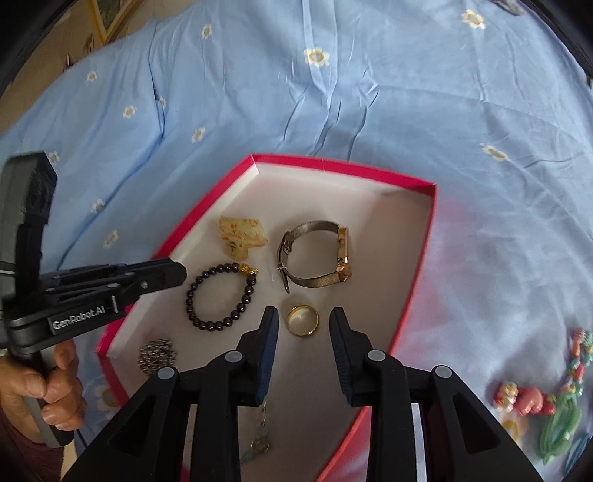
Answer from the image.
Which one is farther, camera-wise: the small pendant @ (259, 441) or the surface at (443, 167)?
The surface at (443, 167).
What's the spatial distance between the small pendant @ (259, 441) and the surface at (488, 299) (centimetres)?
18.0 cm.
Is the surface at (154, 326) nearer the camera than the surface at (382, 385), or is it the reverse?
The surface at (382, 385).
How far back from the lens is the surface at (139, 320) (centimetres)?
17.8 cm.
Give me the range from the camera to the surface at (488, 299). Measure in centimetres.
12.0 cm.
